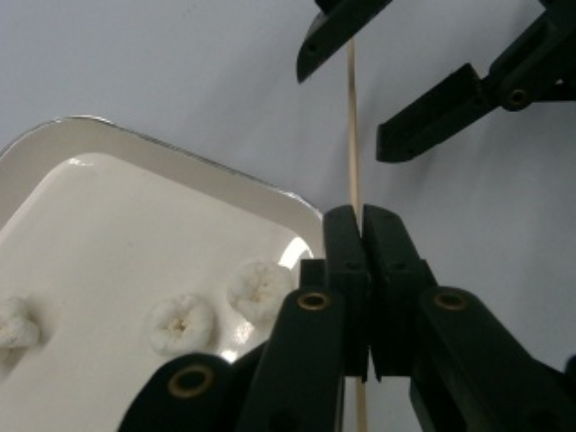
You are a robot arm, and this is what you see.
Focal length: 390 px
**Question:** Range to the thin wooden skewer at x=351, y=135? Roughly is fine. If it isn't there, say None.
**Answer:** 179 mm.

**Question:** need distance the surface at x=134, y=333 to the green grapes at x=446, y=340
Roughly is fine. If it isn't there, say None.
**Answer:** None

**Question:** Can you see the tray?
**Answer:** Yep.

